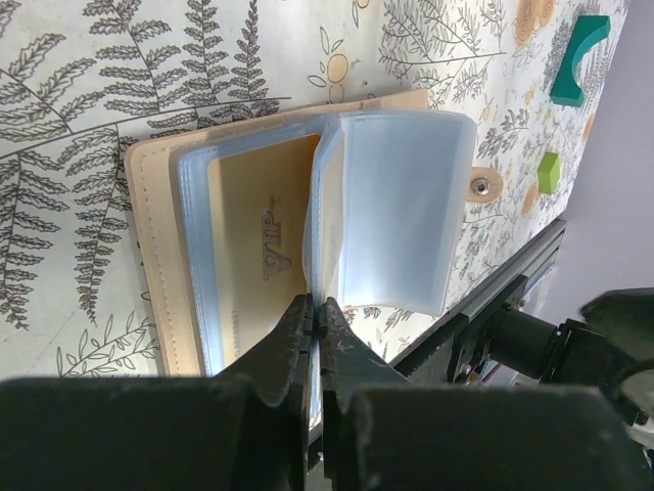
Which one is farther, camera-wise: the spot at pixel (235, 280) or the spot at pixel (111, 159)?
Answer: The spot at pixel (235, 280)
Need depth of the spot at pixel (184, 71) from the camera.
Answer: Roughly 4.9 inches
So how far away from us is the spot at pixel (161, 94) in this picture?
Answer: Roughly 4.8 inches
Guess how far the spot at pixel (186, 38) is from the lens.
Answer: Roughly 4.8 inches
Estimate the distance between the camera and the spot at pixel (391, 20).
Answer: Roughly 7.6 inches
From where this photo was taken, how far away is the spot at pixel (239, 320)?
Answer: Roughly 5.9 inches
How far off is the spot at pixel (111, 159) from the spot at pixel (391, 20)?
Answer: Roughly 5.4 inches
